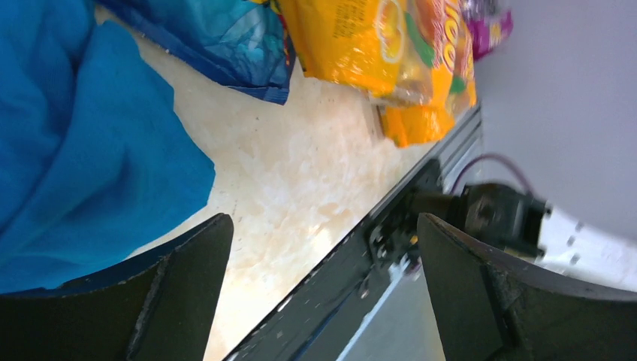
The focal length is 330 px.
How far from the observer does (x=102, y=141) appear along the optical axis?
12.3 centimetres

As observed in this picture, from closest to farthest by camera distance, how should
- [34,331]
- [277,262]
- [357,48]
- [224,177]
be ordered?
[34,331] → [357,48] → [224,177] → [277,262]

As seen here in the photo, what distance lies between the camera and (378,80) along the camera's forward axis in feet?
0.639

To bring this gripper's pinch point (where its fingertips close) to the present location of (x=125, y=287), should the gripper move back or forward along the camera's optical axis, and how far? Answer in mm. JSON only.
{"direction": "back", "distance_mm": 79}

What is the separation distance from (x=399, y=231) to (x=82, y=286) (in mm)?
384

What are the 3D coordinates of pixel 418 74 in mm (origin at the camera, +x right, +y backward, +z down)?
(63, -218, -71)

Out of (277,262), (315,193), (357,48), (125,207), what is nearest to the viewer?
(125,207)

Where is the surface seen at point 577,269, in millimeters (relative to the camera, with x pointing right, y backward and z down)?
(269, -341, 95)

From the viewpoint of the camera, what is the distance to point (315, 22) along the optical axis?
7.12 inches

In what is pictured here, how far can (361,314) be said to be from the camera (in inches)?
15.28

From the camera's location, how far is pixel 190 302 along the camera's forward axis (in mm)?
103

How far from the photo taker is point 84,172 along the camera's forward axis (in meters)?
0.120

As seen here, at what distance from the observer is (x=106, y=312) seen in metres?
0.064

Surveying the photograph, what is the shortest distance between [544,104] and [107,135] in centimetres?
63.7

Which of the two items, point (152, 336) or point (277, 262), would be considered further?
point (277, 262)

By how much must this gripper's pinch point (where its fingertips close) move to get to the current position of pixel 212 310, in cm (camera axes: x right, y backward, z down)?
(-4.3, 2.4, 3.1)

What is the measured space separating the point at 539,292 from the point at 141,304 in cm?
8.8

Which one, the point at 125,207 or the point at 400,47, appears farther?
the point at 400,47

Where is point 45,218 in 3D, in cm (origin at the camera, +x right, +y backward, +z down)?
(-9.8, -11.3, 1.3)

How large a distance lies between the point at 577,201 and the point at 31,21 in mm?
751

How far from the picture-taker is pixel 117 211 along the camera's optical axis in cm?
14.1

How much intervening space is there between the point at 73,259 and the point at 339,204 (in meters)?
0.237

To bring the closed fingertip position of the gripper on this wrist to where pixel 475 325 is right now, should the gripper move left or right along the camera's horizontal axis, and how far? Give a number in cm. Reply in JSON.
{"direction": "right", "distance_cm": 4.4}

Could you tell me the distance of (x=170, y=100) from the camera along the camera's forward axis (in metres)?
0.179

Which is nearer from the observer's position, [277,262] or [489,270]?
[489,270]

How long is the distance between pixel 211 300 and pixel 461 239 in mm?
94

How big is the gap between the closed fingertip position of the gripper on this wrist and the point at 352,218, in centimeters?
21.6
